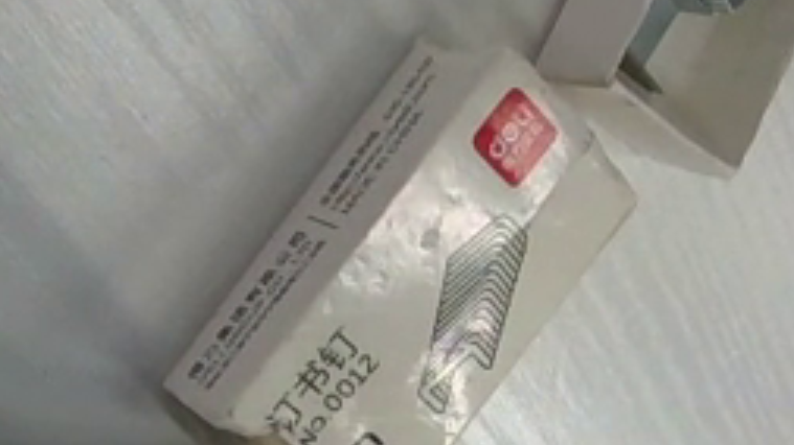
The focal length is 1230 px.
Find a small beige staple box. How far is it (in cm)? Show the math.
Position in the image: (472, 198)
Endpoints: (306, 195), (516, 354)
Span in pixels = √((516 − 306)² + (354 − 195)²) = 263 px
Actual span ≈ 3.1 cm
Distance from the camera = focal length × actual span ÷ span in pixels = 1230 × 3.1 ÷ 263 = 14.5 cm
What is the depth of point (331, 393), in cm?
13.4
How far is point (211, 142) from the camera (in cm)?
13.6
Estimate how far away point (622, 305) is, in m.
0.180
